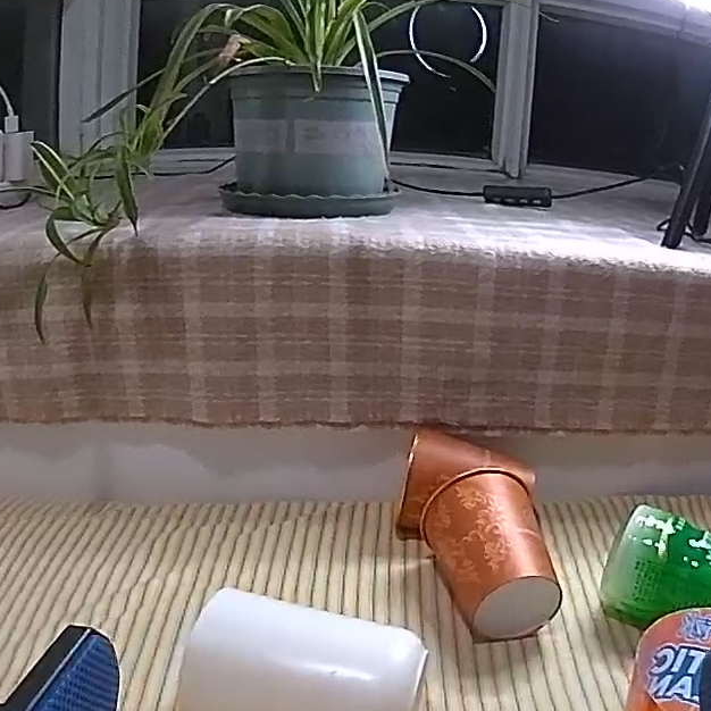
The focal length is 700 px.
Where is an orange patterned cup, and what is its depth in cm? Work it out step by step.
Pixel: (492, 540)
Edges: (463, 475), (517, 637)
Size in the image = √((517 - 463)² + (637 - 475)²) = 171 px
Actual size ≈ 10.1 cm
Depth = focal length · actual size / size in the image = 700 · 10.1 / 171 = 41.3 cm
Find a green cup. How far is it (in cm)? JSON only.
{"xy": [707, 571], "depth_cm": 36.6}
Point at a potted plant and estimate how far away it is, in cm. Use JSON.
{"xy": [310, 131], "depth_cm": 49.0}
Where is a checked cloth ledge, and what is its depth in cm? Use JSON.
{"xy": [400, 333], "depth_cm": 46.4}
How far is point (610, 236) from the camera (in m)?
0.531
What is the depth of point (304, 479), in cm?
50.8
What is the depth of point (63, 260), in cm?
41.4
